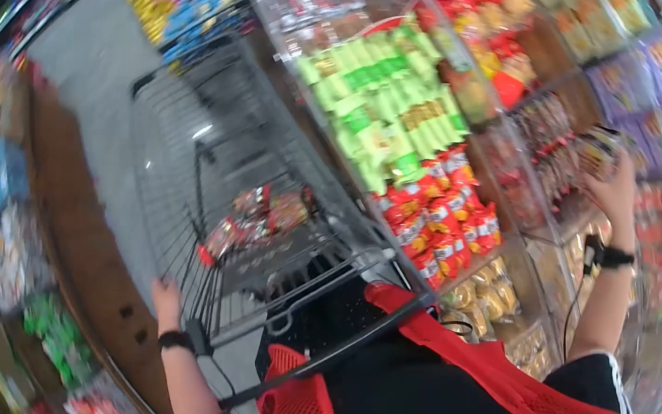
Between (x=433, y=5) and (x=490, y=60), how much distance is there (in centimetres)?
16.0

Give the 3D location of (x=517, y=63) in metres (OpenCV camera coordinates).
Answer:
(0.415, -0.318, 0.487)

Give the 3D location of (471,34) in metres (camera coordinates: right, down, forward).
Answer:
(0.269, -0.336, 0.438)

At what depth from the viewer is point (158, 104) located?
0.781 meters

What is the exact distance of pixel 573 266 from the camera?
475 millimetres

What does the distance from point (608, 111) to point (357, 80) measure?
1.986 ft

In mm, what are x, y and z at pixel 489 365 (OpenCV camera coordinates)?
(189, 206, 281)

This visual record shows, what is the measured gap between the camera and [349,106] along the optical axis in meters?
0.506

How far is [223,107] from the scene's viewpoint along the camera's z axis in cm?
123.6

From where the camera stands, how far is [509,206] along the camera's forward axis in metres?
0.618

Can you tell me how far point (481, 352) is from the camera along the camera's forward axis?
321mm

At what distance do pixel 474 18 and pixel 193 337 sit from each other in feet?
2.723

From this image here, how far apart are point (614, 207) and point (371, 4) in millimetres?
772

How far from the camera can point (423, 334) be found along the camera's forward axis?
1.385ft

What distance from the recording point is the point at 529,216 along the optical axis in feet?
1.872

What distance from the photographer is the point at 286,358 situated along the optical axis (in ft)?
1.548
